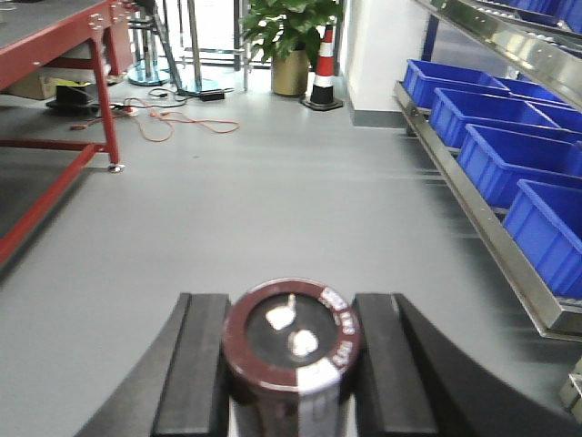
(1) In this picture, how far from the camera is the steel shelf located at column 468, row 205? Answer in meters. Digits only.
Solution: 1.62
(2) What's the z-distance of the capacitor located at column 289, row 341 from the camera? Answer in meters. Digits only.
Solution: 0.10
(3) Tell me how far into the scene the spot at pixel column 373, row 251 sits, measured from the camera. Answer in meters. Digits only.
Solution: 1.84
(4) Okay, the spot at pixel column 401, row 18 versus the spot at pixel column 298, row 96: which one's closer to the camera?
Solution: spot at pixel column 401, row 18
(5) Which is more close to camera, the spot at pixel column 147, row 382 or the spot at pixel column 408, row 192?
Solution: spot at pixel column 147, row 382
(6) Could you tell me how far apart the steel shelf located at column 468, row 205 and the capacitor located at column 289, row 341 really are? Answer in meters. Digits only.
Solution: 1.65
